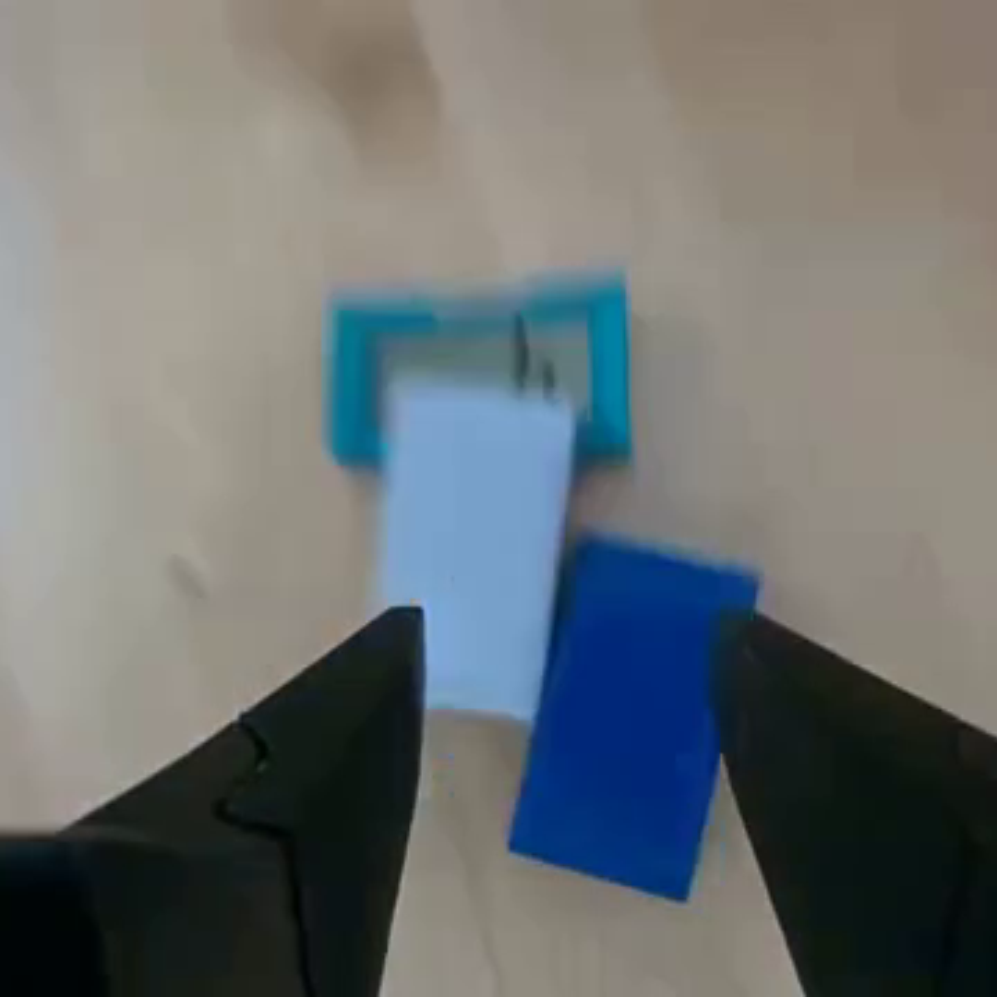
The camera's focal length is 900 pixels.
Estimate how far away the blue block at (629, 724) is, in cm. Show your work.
Real size: about 6.4 cm
Endpoints: (596, 877), (668, 552)
Size in the image = sqrt((668 - 596)^2 + (877 - 552)^2) = 333 px
Depth = focal length * real size / size in the image = 900 * 6.4 / 333 = 17.3 cm
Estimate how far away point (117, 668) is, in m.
0.213
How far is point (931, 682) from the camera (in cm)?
17.7
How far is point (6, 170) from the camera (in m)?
0.240
